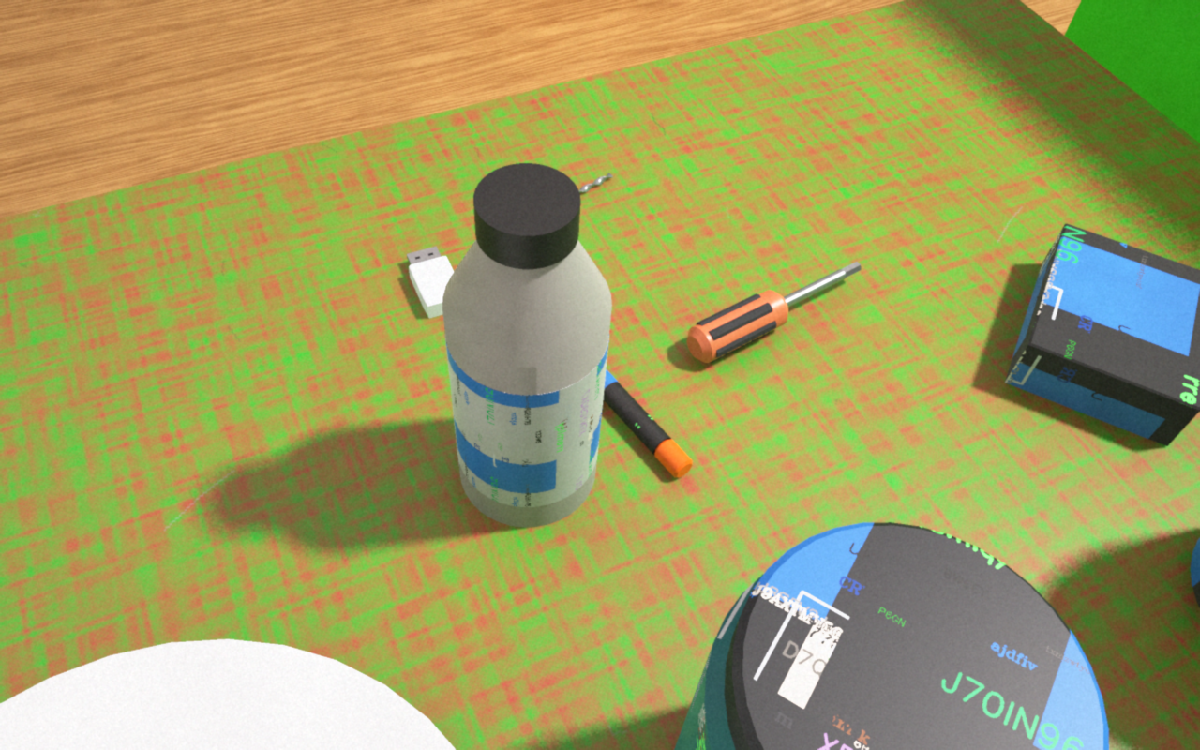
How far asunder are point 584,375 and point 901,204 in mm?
256

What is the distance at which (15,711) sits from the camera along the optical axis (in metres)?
0.30

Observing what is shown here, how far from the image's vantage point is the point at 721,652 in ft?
0.77

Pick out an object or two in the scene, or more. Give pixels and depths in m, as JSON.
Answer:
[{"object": "box", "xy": [1113, 336], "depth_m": 0.409}, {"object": "bottle", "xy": [527, 350], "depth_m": 0.291}]

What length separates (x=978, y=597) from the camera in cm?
22.8

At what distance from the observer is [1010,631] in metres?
0.22

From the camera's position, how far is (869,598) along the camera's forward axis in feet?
0.74

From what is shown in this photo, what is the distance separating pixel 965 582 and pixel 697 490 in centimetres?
16.1

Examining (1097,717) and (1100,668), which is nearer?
(1097,717)

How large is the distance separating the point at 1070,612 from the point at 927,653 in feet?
0.57

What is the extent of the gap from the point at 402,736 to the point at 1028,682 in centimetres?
18.4

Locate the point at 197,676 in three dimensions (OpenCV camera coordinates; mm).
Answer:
(-128, 96, 313)

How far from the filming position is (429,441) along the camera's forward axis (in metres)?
0.39

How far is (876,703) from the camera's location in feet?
0.69

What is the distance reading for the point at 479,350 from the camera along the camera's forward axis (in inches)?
11.57

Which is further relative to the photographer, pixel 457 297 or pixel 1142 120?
pixel 1142 120

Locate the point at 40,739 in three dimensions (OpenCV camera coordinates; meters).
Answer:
(-0.170, 0.111, 0.300)

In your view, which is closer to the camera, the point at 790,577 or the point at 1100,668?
the point at 790,577
